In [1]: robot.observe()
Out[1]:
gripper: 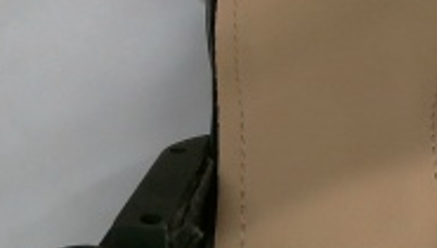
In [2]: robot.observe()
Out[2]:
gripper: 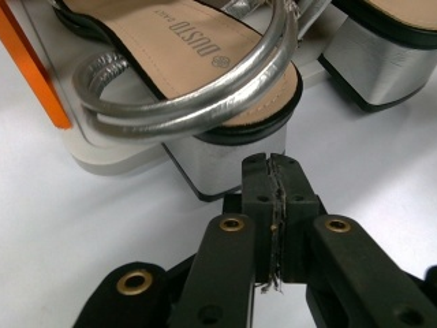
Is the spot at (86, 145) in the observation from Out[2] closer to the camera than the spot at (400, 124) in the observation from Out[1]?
no
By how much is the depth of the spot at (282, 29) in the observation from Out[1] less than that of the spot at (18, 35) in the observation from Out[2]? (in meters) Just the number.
0.035
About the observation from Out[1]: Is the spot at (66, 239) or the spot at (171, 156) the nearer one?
spot at (171, 156)
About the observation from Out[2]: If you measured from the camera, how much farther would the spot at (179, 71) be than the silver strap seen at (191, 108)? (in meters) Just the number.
0.025
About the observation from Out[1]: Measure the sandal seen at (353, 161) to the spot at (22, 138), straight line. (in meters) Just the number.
0.101
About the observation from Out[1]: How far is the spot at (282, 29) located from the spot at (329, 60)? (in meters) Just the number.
0.011
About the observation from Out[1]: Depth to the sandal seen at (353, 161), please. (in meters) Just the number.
0.087
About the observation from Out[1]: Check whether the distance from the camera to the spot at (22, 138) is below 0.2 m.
yes
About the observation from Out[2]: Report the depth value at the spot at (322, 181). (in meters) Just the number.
0.159
